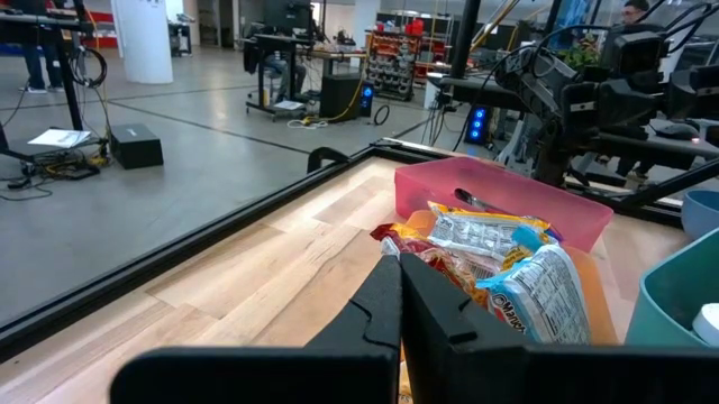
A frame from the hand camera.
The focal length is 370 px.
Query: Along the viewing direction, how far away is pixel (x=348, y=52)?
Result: 443.3 cm
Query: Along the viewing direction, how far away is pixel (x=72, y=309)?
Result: 31.6 cm
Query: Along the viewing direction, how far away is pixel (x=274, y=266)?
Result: 41.1 cm
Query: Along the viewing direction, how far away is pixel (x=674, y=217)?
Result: 61.1 cm
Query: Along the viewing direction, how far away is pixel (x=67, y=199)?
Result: 212.8 cm
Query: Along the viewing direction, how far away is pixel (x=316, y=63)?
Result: 473.6 cm
